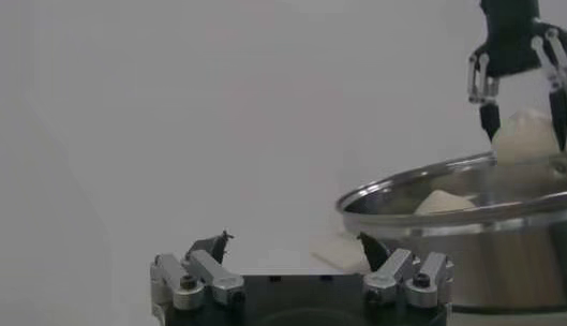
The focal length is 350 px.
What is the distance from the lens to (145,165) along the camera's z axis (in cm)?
62.5

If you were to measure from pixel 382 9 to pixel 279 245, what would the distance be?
0.519 m

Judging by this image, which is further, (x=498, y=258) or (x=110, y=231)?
(x=110, y=231)

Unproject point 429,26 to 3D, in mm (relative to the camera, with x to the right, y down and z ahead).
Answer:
(307, -288, 744)

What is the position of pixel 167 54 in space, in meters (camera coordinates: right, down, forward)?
(-0.211, -0.197, 0.632)

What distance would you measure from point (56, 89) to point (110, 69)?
0.317ft

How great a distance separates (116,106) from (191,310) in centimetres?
55.9

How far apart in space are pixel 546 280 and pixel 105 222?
0.617 metres

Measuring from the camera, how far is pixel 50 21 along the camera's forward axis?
1.925 ft

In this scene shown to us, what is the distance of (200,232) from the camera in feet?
2.124

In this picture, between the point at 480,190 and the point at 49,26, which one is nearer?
the point at 480,190

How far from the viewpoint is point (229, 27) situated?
2.155ft

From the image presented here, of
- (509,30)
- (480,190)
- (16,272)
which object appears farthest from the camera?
(16,272)

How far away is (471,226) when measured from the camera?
0.790 feet

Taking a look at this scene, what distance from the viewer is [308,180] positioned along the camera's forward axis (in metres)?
0.690

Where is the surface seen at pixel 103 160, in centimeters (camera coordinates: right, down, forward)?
(-31.7, -0.5, 61.0)

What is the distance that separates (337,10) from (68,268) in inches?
27.26

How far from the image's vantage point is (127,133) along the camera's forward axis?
0.618 metres

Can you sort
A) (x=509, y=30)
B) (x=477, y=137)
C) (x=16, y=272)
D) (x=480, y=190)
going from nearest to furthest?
(x=509, y=30), (x=480, y=190), (x=16, y=272), (x=477, y=137)

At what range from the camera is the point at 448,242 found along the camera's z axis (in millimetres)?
248

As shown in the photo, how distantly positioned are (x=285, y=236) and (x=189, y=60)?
37.5 cm

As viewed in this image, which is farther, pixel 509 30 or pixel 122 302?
pixel 122 302

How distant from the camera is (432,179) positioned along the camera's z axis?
47.0 cm
